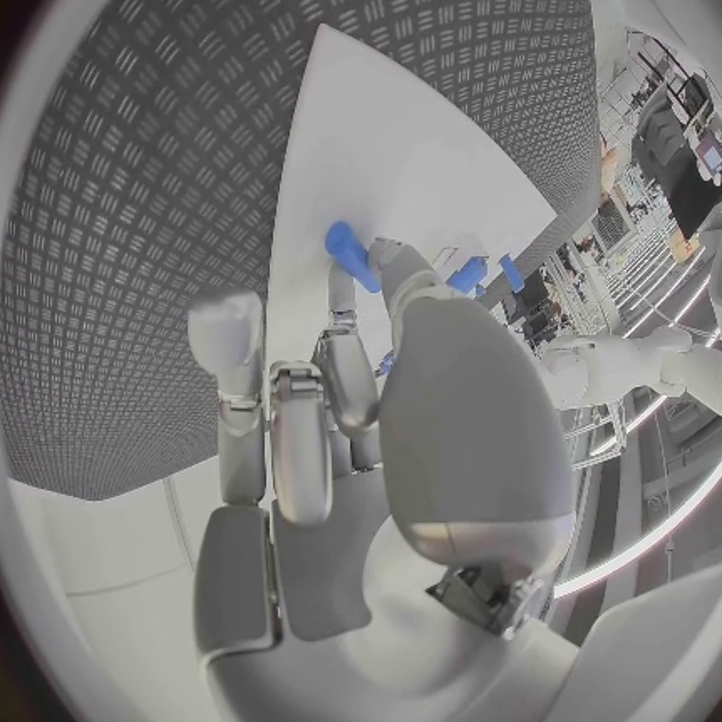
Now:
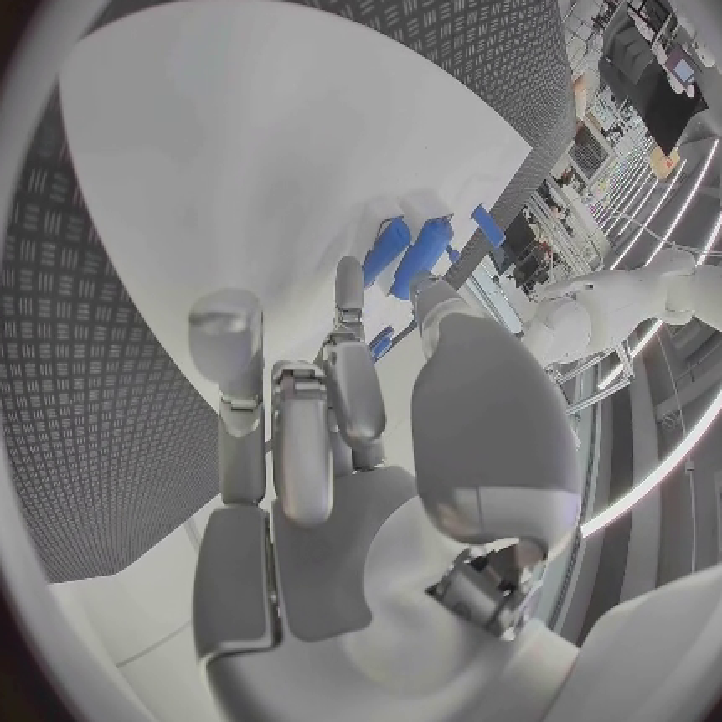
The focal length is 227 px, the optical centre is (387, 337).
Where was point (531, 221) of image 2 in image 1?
[547, 280]
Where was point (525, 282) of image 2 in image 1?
[532, 337]
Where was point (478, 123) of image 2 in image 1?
[519, 189]
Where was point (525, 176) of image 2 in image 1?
[546, 237]
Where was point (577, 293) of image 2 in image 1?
[579, 349]
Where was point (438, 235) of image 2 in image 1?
[475, 271]
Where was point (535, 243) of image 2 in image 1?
[547, 301]
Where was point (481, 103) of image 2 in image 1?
[524, 174]
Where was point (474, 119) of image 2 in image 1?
[517, 186]
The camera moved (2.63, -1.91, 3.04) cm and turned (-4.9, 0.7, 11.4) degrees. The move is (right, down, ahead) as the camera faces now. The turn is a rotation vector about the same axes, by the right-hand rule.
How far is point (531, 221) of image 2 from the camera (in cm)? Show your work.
Match in image 1: (547, 280)
Lens distortion: too large to triangulate
Depth by eye ≈ 139.2 cm
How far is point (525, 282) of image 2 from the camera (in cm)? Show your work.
Match in image 1: (532, 337)
Lens distortion: too large to triangulate
Depth by eye ≈ 156.0 cm
